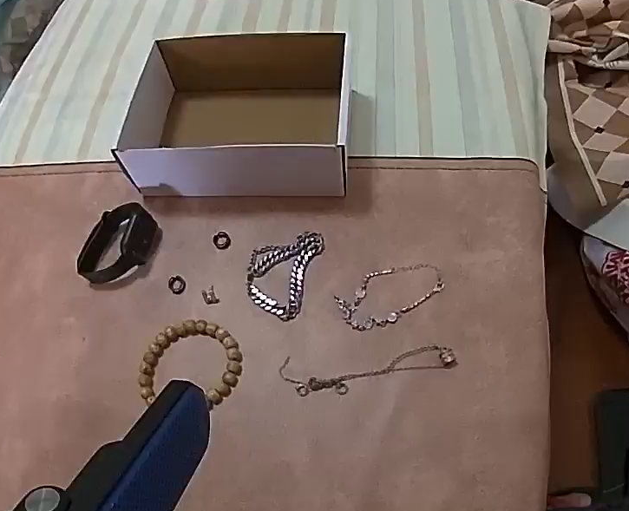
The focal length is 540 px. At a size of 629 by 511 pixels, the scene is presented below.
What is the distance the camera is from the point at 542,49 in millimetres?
525

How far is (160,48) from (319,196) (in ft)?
0.654

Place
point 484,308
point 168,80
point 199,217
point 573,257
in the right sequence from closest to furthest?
point 484,308, point 199,217, point 168,80, point 573,257

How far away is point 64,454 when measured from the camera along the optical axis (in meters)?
0.365

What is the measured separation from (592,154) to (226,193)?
1.932 ft

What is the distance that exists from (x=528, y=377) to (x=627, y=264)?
1.386ft

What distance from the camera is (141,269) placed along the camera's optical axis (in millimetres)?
422

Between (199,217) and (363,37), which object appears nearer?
(199,217)

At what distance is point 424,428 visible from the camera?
1.158 feet

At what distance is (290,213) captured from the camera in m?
0.431

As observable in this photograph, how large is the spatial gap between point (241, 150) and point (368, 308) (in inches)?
5.80

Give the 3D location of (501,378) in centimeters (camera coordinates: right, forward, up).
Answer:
(13.2, 36.1, -9.0)

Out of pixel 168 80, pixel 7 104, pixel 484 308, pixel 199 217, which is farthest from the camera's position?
pixel 7 104

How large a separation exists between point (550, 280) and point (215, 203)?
631 millimetres

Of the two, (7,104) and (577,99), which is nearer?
(7,104)

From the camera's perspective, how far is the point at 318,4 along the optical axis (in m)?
0.536

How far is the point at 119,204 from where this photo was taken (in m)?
0.451

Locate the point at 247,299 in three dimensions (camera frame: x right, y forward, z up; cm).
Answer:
(-5.1, 40.5, -3.3)

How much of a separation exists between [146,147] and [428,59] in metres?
0.279

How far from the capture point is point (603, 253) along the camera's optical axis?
727 mm

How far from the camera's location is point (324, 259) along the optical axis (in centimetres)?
41.2

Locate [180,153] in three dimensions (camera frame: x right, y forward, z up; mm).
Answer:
(-101, 384, 73)

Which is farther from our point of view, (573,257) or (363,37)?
(573,257)
